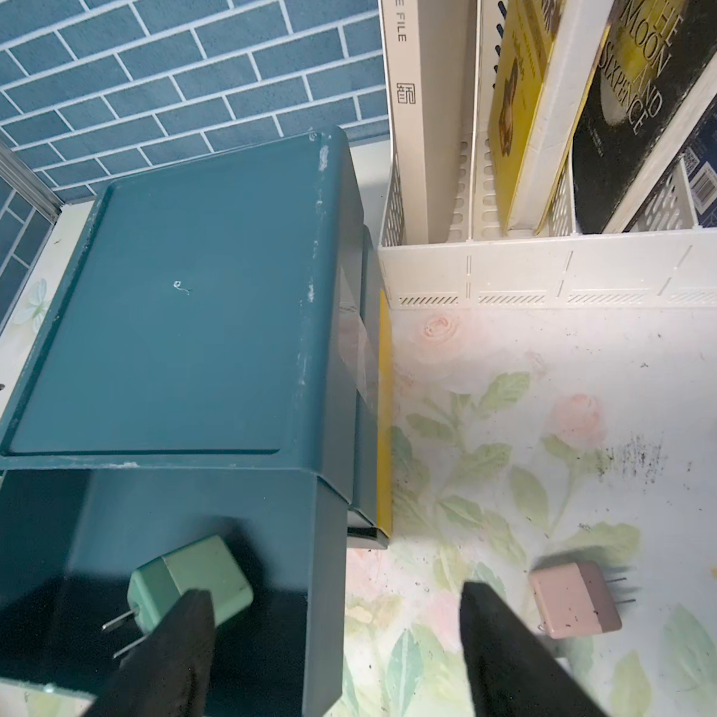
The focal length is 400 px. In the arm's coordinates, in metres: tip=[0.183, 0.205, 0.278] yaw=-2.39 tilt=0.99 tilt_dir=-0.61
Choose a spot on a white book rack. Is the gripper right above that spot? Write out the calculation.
White book rack: pixel (553, 273)
Where the gripper would land: (428, 603)
Error right in the image ≈ 0.143 m
Error up in the image ≈ 0.244 m
Image right, in the arm's axes = (cos(yaw), sin(yaw)) = (cos(-2.39), sin(-2.39)) = (-0.731, -0.683)
Image up, in the arm's axes = (-sin(yaw), cos(yaw)) = (0.683, -0.731)
Move = error right * image right + error up * image up = 0.143 * (-0.731, -0.683) + 0.244 * (0.683, -0.731) = (0.062, -0.276) m
New position = tip + move = (0.183, 0.205) + (0.062, -0.276) = (0.245, -0.071) m
Length of the move = sqrt(0.062^2 + (-0.276)^2) = 0.283 m
Lined up (within 0.02 m)? 0.283 >= 0.02, so no
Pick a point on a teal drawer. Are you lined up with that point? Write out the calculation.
Teal drawer: pixel (181, 311)
Where the gripper would land: (428, 603)
Error right in the image ≈ -0.099 m
Error up in the image ≈ 0.132 m
Image right, in the arm's axes = (cos(yaw), sin(yaw)) = (cos(-2.39), sin(-2.39)) = (-0.731, -0.683)
Image up, in the arm's axes = (-sin(yaw), cos(yaw)) = (0.683, -0.731)
Move = error right * image right + error up * image up = -0.099 * (-0.731, -0.683) + 0.132 * (0.683, -0.731) = (0.163, -0.029) m
New position = tip + move = (0.183, 0.205) + (0.163, -0.029) = (0.346, 0.176) m
Length of the move = sqrt(0.163^2 + (-0.029)^2) = 0.166 m
Lined up (within 0.02 m)? 0.166 >= 0.02, so no
